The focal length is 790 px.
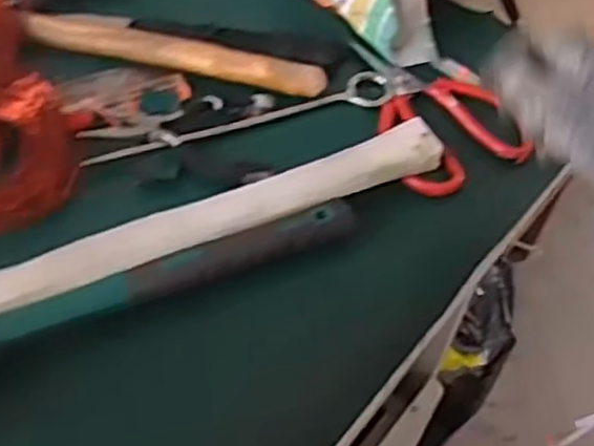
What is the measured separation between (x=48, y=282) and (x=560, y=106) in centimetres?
28.6

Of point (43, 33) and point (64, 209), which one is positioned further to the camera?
point (43, 33)

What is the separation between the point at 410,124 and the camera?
50.9 cm

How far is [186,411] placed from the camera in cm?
46.7

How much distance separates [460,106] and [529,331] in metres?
0.760

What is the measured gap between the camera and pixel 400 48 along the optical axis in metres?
0.596

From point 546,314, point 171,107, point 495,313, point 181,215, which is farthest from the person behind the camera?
point 546,314

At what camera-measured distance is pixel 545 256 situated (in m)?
1.242

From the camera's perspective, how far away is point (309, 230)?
471 millimetres

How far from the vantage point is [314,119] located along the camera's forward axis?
0.548m

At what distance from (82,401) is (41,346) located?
0.038m

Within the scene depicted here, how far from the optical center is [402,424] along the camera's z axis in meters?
0.813

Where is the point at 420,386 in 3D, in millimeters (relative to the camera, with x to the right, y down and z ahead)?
(129, 170, 838)

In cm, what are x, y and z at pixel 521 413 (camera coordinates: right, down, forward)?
(34.2, 29.0, 122.3)

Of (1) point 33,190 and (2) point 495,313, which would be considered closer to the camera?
(1) point 33,190

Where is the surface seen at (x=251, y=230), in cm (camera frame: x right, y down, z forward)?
(-2.7, 0.4, 46.7)

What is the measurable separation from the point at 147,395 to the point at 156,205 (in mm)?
115

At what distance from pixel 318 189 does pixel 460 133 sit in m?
0.126

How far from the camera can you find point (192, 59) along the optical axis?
55.4 centimetres

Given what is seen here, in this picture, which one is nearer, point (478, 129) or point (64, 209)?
point (64, 209)

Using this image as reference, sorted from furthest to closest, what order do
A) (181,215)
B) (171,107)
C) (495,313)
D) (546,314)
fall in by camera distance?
(546,314) > (495,313) > (171,107) > (181,215)

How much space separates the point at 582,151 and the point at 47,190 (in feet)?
1.031

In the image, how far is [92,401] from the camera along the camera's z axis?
45.3 cm
